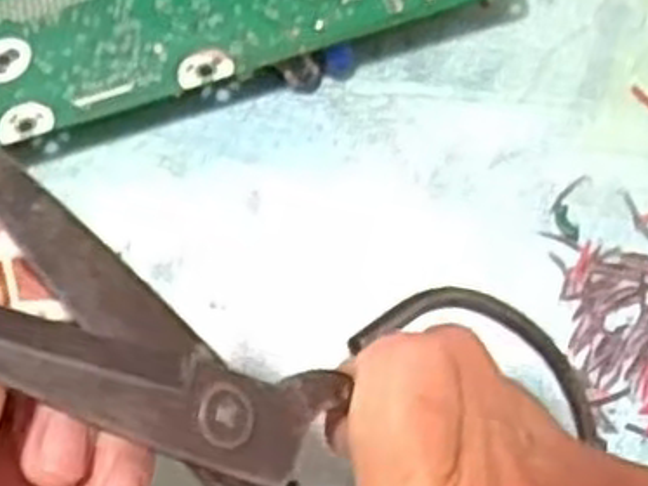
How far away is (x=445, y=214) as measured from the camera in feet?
1.476

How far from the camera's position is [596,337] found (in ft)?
1.415

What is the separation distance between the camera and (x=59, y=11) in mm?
458

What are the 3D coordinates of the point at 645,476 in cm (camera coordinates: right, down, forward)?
(7.0, 5.1, 25.2)

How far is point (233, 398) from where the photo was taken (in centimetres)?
22.7

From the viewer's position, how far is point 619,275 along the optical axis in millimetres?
435

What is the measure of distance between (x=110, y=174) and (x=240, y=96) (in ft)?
0.188

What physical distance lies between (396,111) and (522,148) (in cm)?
5.0

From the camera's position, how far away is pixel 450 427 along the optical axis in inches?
9.58

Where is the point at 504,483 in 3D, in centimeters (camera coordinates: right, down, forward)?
(3.7, 4.9, 23.9)

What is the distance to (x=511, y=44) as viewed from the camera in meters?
0.457

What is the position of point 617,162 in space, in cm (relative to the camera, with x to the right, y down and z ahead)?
(11.2, -3.1, 44.4)

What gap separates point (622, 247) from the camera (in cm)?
43.7

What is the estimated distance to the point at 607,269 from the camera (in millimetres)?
436

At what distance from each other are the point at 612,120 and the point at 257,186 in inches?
5.43
